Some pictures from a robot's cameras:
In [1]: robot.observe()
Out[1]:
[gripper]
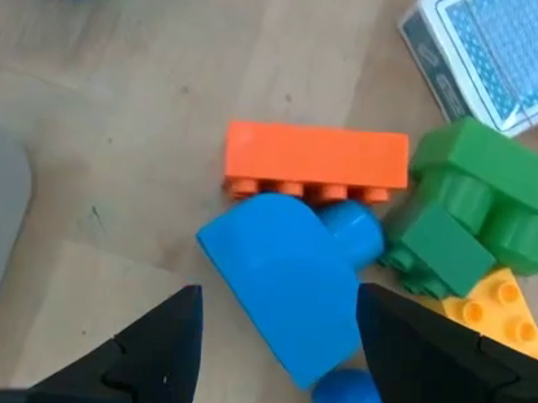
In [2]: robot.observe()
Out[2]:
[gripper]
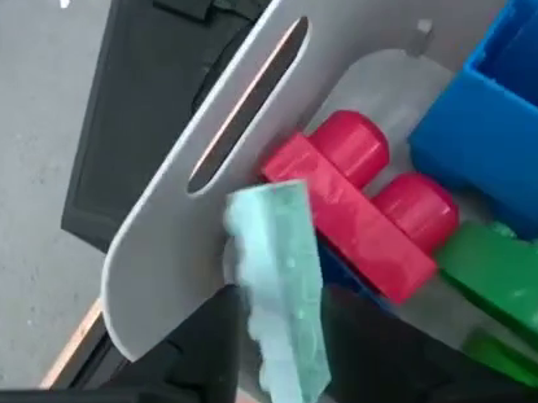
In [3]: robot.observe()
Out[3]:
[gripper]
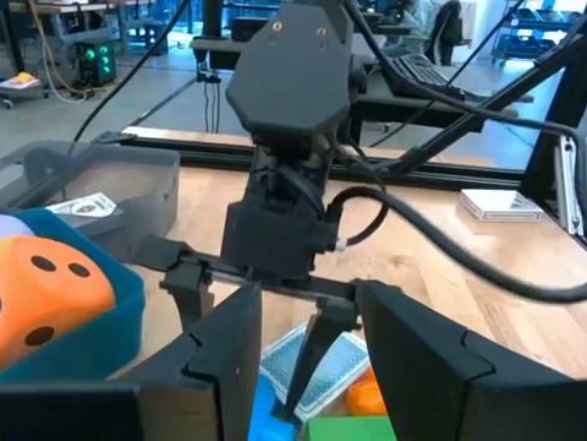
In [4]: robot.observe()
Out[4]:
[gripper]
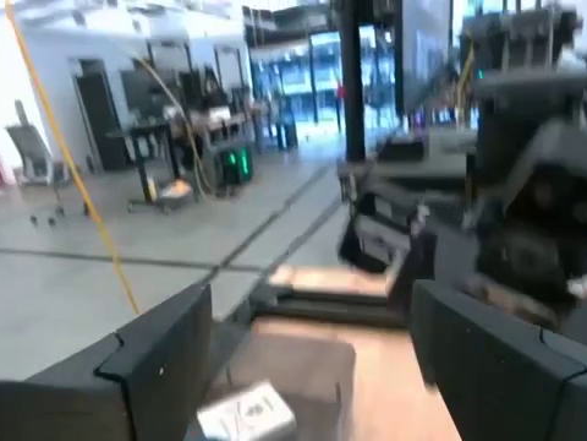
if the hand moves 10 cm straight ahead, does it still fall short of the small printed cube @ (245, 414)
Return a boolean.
True
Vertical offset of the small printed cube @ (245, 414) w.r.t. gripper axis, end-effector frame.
Down by 28.5 cm.
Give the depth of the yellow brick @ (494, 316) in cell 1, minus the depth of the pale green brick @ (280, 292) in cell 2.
4.4 cm.
